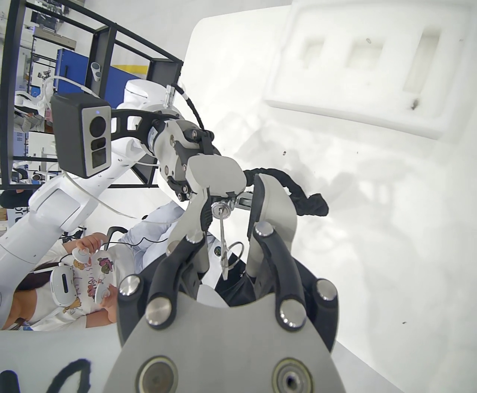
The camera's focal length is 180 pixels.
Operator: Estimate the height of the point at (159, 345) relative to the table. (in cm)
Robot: Its height is 35.4 cm.
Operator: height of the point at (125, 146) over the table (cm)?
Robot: Its height is 25.3 cm.
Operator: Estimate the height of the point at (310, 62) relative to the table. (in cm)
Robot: It's 3.1 cm up.
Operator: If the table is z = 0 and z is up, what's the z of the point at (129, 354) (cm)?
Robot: It's 36.1 cm up.
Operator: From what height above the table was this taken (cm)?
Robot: The camera is at 37.9 cm.
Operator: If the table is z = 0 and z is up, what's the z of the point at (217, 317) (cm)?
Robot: Its height is 33.8 cm.
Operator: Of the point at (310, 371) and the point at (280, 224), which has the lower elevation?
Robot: It's the point at (280, 224).
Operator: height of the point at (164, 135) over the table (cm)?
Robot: It's 26.1 cm up.
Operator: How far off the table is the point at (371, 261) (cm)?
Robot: Its height is 0.0 cm.
